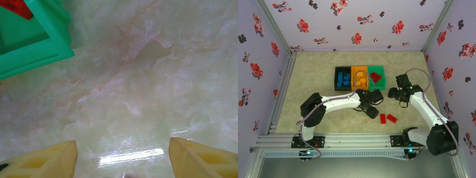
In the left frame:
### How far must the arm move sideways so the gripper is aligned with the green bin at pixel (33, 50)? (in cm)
Left 9.8 cm.

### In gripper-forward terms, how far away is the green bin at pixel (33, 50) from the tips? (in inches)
Approx. 3.8 in.

